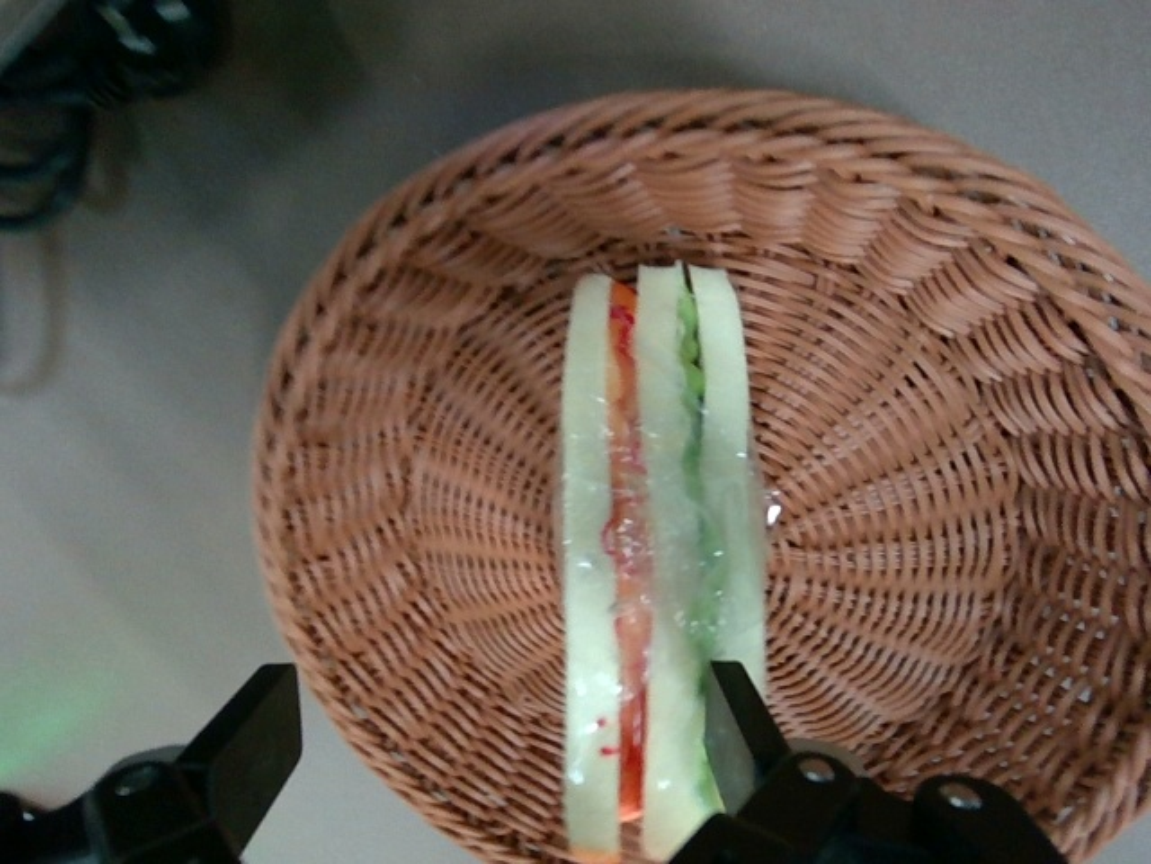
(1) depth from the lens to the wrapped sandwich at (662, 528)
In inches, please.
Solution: 7.0
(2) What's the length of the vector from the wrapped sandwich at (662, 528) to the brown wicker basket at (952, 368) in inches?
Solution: 4.4
